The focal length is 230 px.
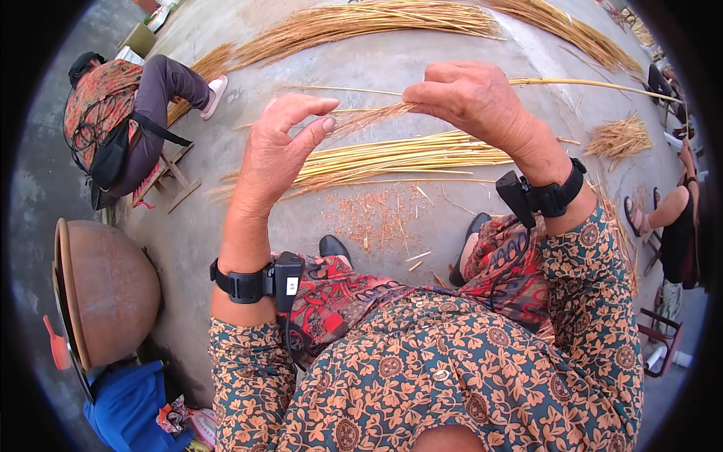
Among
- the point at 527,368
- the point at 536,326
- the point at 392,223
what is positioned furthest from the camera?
the point at 392,223

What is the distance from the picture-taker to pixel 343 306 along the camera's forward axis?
1.275 feet

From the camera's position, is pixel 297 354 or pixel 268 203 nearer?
pixel 268 203

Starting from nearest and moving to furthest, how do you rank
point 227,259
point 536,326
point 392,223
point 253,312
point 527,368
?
point 527,368 < point 227,259 < point 253,312 < point 536,326 < point 392,223

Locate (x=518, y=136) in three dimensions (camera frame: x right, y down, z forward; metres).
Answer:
(0.143, -0.090, 0.161)

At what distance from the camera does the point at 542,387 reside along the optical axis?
0.369 ft

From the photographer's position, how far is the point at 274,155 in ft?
0.61

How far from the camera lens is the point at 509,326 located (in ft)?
0.68

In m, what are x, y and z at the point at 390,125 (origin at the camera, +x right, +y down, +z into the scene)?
(0.098, -0.361, 0.698)

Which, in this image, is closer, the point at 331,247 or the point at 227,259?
the point at 227,259

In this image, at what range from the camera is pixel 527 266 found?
0.27m

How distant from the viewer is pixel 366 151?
0.68 meters

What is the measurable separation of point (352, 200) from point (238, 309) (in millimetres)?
539

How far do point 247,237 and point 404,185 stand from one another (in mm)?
567

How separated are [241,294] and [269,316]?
59 mm

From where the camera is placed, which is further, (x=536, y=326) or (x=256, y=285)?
(x=536, y=326)

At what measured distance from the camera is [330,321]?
1.183 feet

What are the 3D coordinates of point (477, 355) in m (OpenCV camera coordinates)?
(0.112, 0.115, 0.181)

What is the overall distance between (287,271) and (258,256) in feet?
0.12

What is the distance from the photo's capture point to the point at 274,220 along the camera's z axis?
0.75 metres

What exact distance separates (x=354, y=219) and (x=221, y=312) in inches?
20.78

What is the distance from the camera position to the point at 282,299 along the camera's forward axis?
0.825ft

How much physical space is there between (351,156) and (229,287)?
56.5 cm
